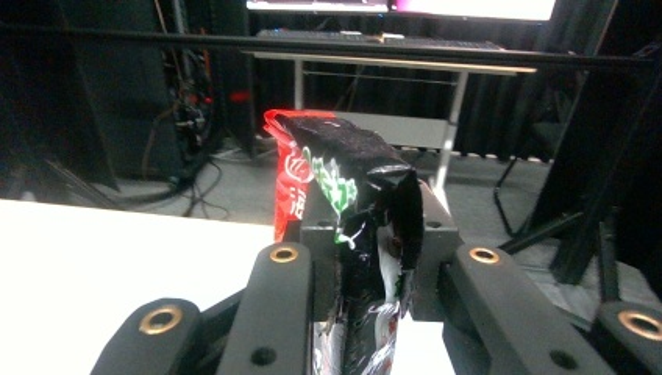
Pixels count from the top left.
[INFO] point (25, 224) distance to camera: 49 cm
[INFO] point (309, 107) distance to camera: 190 cm
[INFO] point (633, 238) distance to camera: 116 cm
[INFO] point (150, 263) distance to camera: 43 cm
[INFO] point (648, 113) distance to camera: 95 cm
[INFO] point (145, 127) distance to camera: 152 cm
